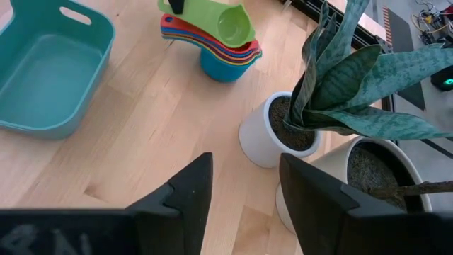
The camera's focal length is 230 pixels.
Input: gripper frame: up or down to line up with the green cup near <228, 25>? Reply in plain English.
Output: Shift up.
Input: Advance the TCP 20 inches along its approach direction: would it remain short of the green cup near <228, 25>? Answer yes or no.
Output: no
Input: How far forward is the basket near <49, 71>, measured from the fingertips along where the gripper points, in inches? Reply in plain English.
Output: The basket near <49, 71>: 7 inches.
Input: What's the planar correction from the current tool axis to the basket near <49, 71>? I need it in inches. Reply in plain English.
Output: It's 9 inches left and 1 inch up.
